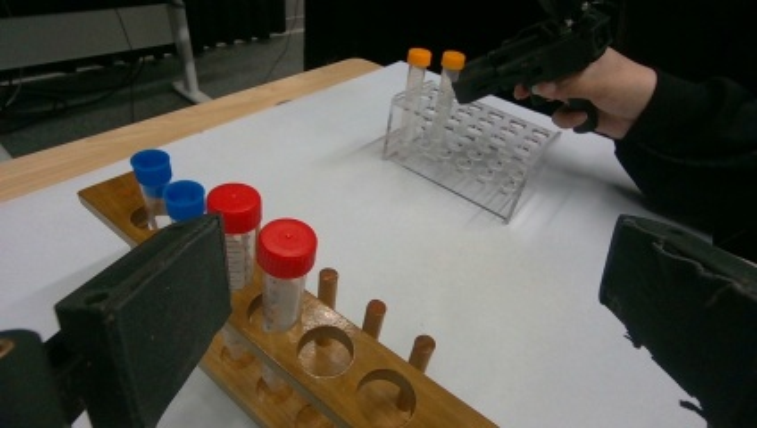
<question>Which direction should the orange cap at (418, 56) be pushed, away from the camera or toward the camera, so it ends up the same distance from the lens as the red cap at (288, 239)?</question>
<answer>Toward the camera</answer>
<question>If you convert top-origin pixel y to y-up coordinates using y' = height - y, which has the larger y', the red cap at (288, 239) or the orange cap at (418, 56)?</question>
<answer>The orange cap</answer>
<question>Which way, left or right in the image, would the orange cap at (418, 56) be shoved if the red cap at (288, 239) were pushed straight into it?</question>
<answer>Right</answer>
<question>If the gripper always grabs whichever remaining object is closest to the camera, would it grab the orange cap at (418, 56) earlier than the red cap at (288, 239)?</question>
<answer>No</answer>
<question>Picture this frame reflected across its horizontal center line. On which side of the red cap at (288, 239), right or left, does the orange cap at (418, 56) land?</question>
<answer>Right</answer>
